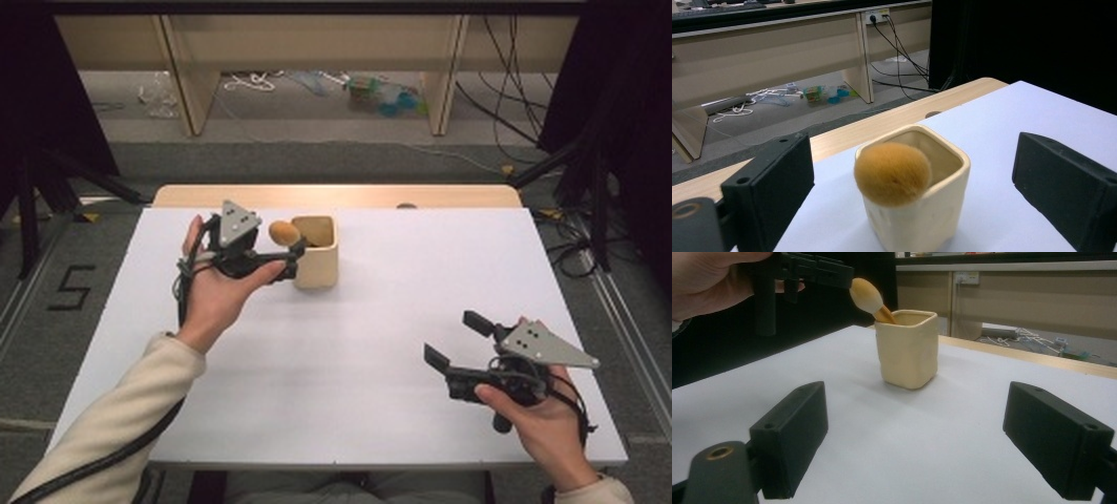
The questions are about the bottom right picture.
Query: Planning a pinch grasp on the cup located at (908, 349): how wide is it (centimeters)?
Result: 9.6 cm
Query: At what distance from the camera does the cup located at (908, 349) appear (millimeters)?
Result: 329 mm
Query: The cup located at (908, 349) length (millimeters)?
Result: 136 mm
